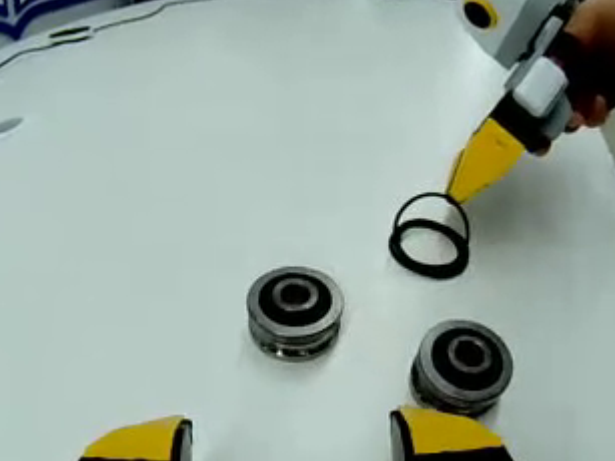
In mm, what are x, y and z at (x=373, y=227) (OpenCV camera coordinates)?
(39, -2, 250)

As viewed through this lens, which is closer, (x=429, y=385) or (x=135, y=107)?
(x=429, y=385)

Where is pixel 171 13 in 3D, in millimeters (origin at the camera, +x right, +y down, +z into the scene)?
(-316, -513, 872)

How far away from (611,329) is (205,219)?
0.812 feet

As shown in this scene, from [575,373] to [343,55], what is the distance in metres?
0.508

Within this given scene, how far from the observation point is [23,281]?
0.199m

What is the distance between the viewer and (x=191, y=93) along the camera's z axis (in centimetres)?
42.2

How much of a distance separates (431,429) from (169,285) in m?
0.152

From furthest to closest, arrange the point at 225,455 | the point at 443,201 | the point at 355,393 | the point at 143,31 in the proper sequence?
1. the point at 143,31
2. the point at 443,201
3. the point at 355,393
4. the point at 225,455

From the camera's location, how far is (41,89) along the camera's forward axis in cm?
46.2

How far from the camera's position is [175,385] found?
0.530 ft

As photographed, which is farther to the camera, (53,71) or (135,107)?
(53,71)

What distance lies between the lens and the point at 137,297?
0.653 ft

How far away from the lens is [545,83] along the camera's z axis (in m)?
0.197

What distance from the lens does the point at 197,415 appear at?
0.497 feet

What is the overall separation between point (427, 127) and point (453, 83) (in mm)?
162

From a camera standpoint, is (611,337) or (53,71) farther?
(53,71)

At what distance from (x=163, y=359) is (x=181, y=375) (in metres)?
0.012

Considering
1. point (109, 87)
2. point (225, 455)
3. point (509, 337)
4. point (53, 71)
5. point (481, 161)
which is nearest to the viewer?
point (225, 455)

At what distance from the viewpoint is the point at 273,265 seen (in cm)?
22.2

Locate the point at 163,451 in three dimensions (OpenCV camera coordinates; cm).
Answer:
(-3.3, 5.1, 8.5)

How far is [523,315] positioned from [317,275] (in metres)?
0.111

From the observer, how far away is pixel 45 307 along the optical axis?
18.7 centimetres
